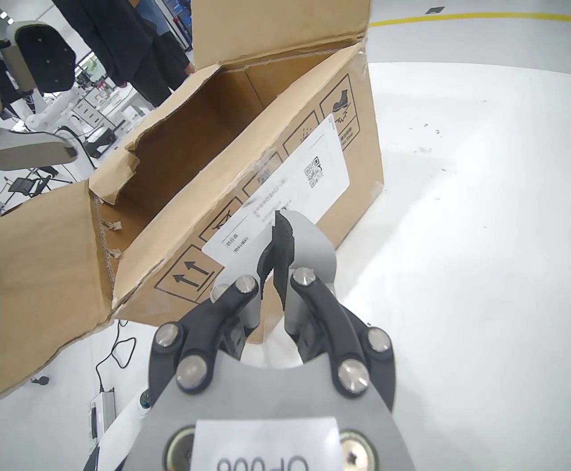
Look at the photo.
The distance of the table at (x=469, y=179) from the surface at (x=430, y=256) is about 10 cm.
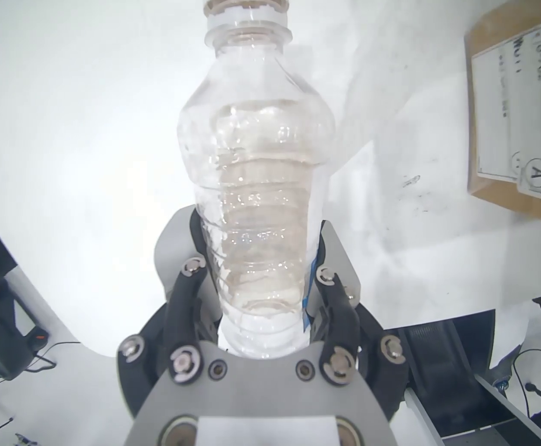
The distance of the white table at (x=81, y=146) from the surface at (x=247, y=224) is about 18 cm.
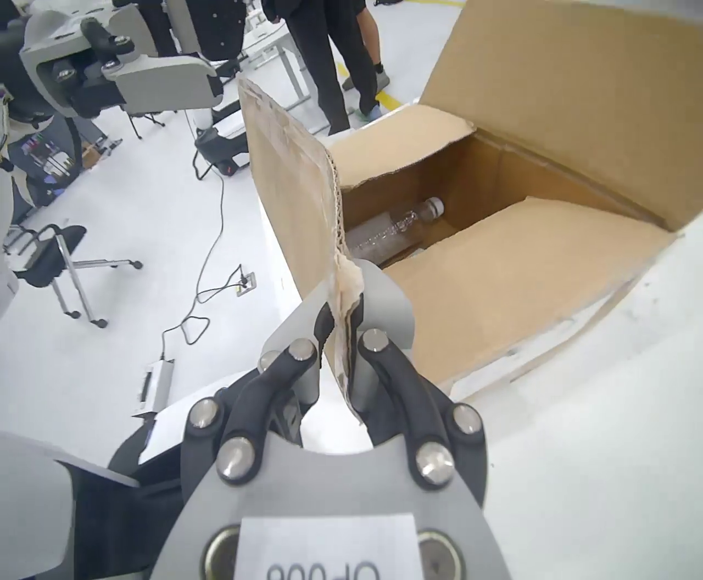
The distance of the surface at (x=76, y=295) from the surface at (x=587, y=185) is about 288 cm.
